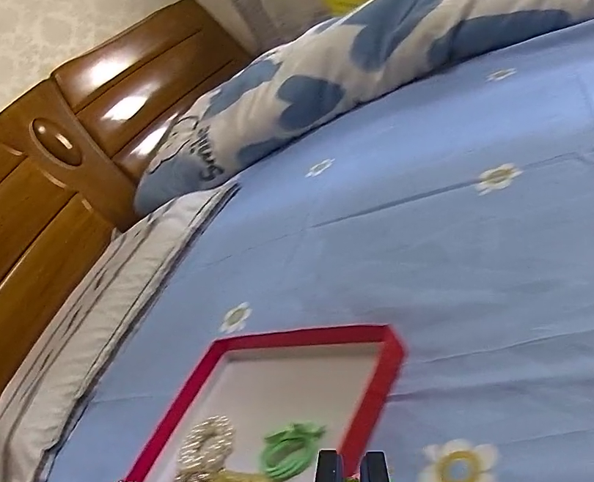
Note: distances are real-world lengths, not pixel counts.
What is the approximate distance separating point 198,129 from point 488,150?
747 millimetres

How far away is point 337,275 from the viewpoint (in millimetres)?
446

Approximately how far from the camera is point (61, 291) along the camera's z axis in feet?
3.33

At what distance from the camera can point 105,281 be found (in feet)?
2.65

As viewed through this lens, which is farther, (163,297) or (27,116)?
(27,116)

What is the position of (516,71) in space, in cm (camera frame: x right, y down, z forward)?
(32.0, -28.0, 60.5)

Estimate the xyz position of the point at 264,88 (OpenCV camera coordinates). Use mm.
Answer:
(-77, -344, 971)

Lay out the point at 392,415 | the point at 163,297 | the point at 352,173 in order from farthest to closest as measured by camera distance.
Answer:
the point at 163,297, the point at 352,173, the point at 392,415

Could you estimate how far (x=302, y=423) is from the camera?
294mm

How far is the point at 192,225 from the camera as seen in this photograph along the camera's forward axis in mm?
859

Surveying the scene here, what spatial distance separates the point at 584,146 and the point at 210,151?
788 mm

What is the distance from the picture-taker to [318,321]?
1.336 feet

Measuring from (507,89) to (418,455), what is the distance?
533 mm

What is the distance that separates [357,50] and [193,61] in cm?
92.2

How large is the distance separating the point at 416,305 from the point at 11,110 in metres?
1.22

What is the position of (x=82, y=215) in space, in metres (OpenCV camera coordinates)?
(-0.568, -0.093, 1.112)

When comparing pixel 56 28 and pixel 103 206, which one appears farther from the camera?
pixel 56 28

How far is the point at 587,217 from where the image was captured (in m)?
0.30

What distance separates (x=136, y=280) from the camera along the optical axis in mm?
761

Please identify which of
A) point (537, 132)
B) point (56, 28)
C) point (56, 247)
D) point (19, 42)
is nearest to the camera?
point (537, 132)

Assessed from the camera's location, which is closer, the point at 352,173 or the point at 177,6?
the point at 352,173

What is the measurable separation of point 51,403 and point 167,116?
1.04m

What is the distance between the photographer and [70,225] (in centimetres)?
108.4
